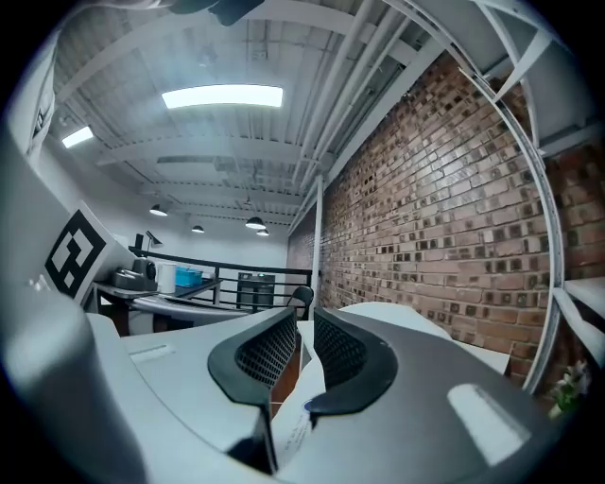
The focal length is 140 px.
[INFO] camera range to the point at (187,143): 1.81 m
[INFO] deeper object, the point at (308,281) vs the point at (348,167): the point at (308,281)
[INFO] distance from the point at (240,232) to the point at (348,167): 4.08 m
